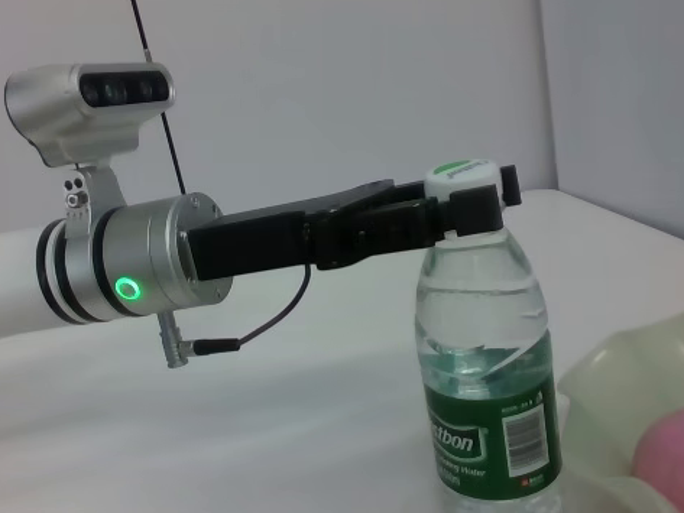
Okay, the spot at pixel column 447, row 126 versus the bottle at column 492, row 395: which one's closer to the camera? the bottle at column 492, row 395
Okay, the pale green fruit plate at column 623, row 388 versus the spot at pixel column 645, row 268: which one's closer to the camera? the pale green fruit plate at column 623, row 388
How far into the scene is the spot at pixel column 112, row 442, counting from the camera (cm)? Somewhere near 55.9 centimetres.
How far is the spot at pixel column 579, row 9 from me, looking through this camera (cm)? Estimated at 76.5 centimetres.
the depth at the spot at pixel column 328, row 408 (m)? 0.557 metres from the camera.
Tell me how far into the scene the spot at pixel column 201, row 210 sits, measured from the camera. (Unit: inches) It's about 16.8 inches away.
